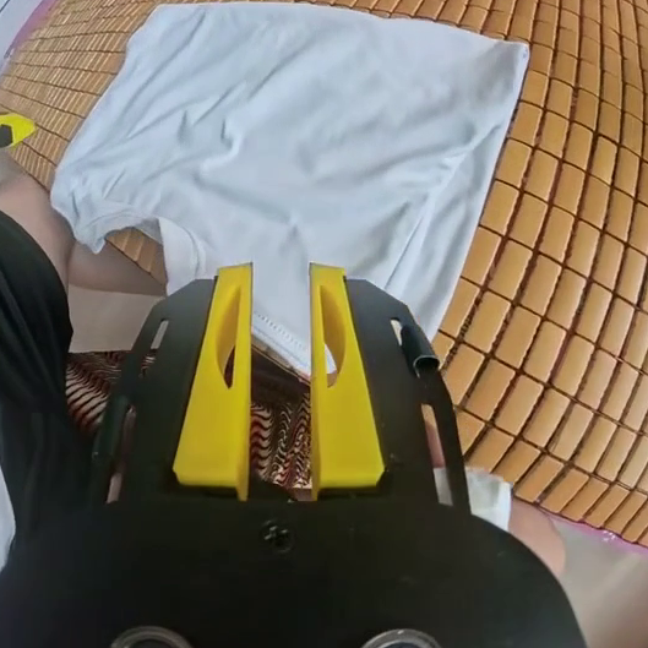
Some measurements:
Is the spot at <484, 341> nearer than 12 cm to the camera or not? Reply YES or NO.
NO
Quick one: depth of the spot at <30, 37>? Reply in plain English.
It's roughly 47.5 cm from the lens.
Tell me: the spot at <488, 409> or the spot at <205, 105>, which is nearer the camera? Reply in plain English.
The spot at <488, 409> is nearer.
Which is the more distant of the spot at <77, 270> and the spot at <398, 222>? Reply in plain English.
The spot at <77, 270>, it's more distant.
